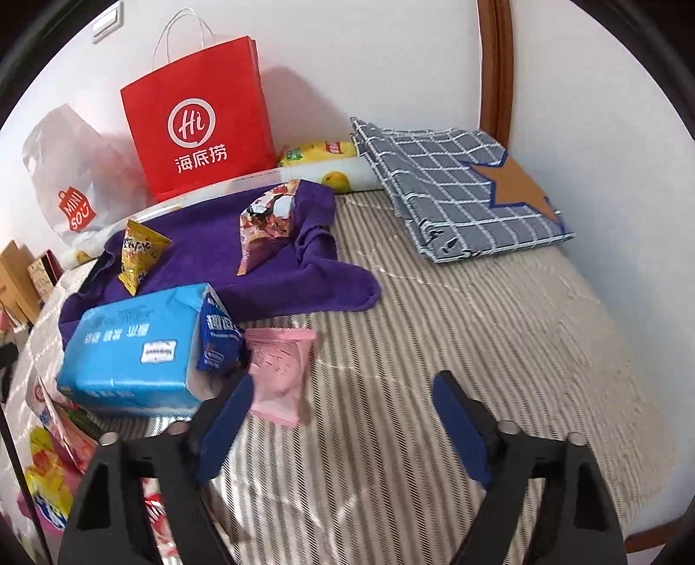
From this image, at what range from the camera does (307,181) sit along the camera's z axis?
33.1cm

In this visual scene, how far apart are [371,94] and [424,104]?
0.115 m

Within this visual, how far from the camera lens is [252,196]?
33.5cm

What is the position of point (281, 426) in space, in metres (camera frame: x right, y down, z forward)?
(-0.040, 0.080, 0.157)

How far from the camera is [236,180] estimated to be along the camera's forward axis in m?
0.341

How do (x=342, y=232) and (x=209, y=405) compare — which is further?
(x=342, y=232)

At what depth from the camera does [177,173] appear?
34.3 centimetres

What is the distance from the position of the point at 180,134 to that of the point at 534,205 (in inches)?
21.26

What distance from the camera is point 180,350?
0.134m

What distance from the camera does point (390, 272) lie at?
25.3 centimetres

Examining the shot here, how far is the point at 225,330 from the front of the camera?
161 mm

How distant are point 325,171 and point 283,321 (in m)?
0.245

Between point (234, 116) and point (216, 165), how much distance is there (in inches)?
3.36

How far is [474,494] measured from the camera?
4.53 inches

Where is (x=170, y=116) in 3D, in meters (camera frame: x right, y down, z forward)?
(-0.264, -0.284, 0.269)

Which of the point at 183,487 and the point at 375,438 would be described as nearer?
the point at 183,487

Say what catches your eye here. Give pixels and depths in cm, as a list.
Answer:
- blue tissue pack [130,356]: 12.8 cm
- dark blue snack packet [219,334]: 15.5 cm
- striped bed [435,348]: 19.2 cm
- pink snack packet [279,368]: 16.9 cm
- folded checked cloth [457,191]: 30.4 cm

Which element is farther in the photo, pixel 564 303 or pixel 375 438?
pixel 564 303
